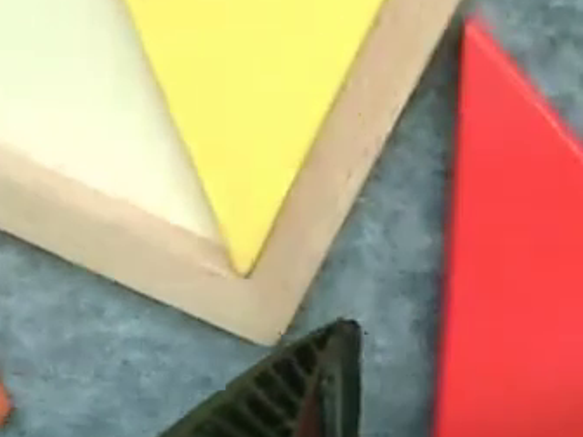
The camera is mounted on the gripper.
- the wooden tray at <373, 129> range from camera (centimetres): 11.4
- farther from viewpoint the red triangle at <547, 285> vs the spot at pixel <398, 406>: spot at pixel <398, 406>
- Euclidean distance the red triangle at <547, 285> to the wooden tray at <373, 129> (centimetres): 3.5
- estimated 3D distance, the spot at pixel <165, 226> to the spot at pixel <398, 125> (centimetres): 4.1
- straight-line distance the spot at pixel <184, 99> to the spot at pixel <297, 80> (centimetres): 1.7
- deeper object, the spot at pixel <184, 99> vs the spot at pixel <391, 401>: spot at pixel <391, 401>
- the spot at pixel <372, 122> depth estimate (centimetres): 11.4
